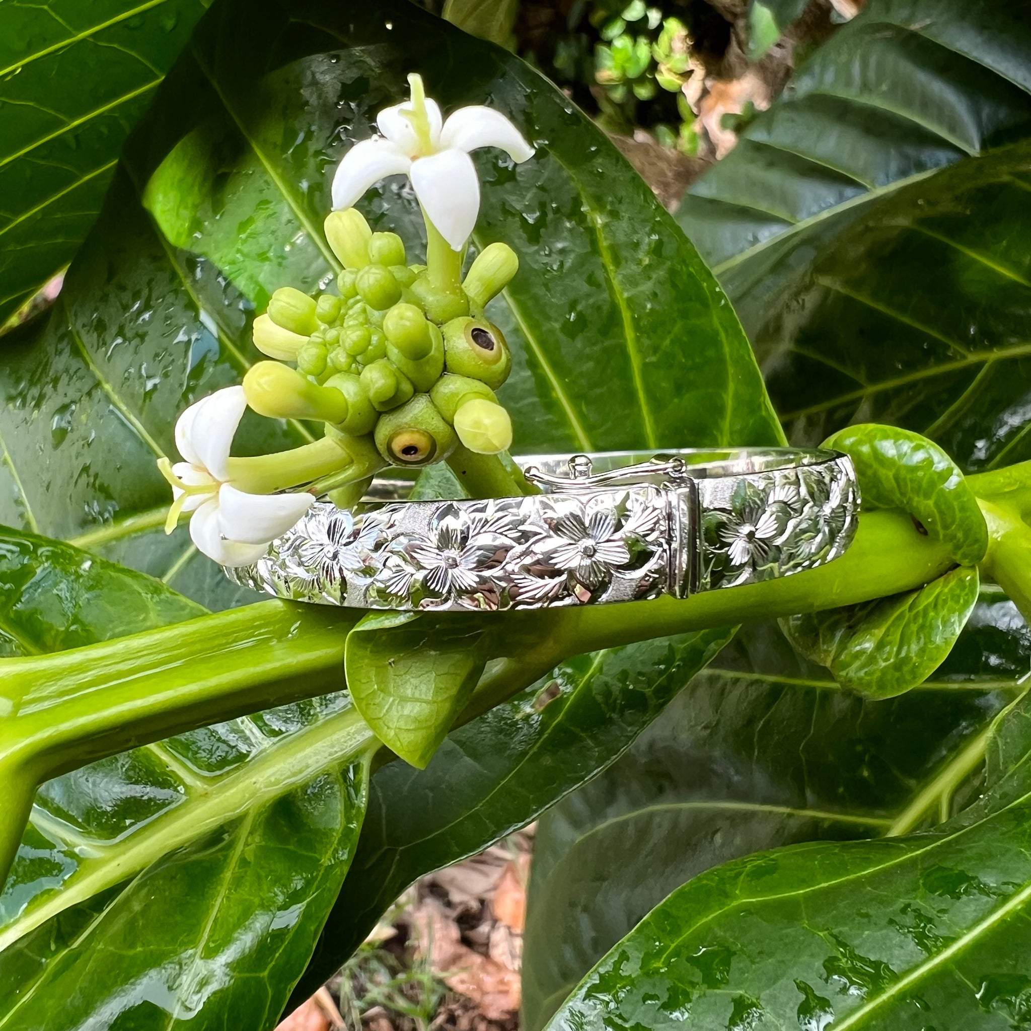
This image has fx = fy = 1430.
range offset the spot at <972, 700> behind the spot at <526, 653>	5.4 centimeters
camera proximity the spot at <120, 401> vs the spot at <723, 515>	the spot at <723, 515>
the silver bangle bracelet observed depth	14.5 centimeters
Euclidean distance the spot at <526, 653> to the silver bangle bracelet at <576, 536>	1.6 centimeters
